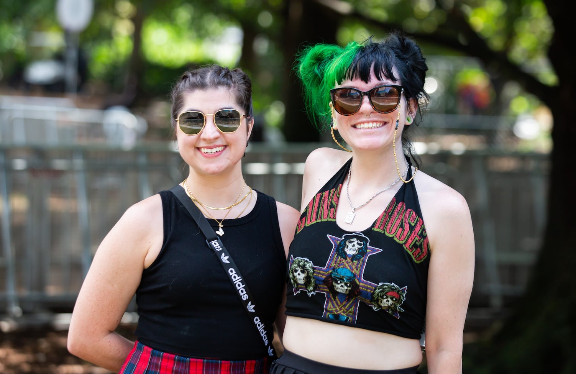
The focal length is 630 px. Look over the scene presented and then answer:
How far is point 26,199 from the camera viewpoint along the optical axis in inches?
259

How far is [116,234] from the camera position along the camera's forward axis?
2230 millimetres

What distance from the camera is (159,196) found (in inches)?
93.0

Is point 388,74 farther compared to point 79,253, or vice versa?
point 79,253

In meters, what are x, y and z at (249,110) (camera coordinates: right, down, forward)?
(-0.15, -0.30, 2.46)

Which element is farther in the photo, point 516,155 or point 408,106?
point 516,155

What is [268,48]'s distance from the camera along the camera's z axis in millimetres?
18924

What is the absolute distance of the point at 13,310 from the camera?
636cm

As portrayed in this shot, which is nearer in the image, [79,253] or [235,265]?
[235,265]

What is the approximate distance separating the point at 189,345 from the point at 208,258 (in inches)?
12.3

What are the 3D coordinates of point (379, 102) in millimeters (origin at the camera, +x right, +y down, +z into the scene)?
(319, -296, 2204)

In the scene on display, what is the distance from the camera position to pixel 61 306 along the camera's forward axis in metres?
6.75

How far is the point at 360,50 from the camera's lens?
225 centimetres

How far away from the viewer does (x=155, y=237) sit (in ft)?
7.39

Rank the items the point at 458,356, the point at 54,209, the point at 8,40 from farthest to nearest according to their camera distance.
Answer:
the point at 8,40 → the point at 54,209 → the point at 458,356

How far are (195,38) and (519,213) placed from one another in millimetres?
14482

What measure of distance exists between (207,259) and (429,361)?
0.87m

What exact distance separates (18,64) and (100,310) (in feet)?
71.5

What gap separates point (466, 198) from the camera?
731 cm

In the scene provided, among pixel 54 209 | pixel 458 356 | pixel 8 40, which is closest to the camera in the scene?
pixel 458 356

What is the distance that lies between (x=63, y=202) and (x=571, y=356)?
503 centimetres

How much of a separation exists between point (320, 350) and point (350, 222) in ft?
1.50

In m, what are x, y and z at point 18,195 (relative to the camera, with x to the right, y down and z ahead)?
(-2.80, 0.09, 6.53)
